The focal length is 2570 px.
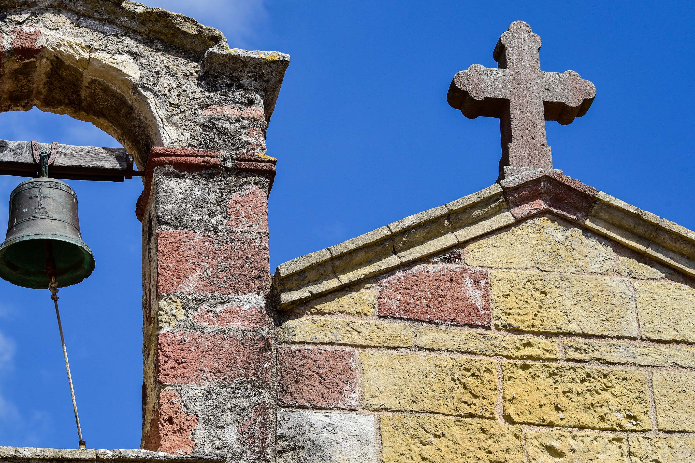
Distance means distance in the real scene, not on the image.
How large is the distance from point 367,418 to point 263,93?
5.70 feet

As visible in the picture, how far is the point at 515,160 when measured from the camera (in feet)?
33.5

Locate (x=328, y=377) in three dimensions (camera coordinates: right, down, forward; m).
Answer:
(-0.07, 0.51, 8.90)

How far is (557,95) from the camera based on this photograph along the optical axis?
1055 centimetres

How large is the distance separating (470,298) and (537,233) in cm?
60

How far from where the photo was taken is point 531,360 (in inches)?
362

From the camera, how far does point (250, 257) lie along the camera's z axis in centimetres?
922

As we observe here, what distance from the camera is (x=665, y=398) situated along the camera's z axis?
30.2 feet

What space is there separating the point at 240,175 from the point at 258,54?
669 mm

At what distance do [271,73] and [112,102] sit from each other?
0.63m

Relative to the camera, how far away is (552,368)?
9193mm

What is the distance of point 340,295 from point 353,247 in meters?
0.19

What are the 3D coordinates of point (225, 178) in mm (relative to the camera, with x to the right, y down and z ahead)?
(-449, -198, 9479)

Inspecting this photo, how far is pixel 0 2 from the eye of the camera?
9824 mm

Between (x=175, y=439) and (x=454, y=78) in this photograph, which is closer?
(x=175, y=439)

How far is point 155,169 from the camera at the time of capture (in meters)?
9.43

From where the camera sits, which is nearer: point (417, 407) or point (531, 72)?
point (417, 407)

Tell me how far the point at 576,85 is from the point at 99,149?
2053mm

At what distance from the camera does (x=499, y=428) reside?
29.2ft

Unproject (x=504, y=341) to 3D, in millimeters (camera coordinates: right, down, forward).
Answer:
(566, 395, 9250)
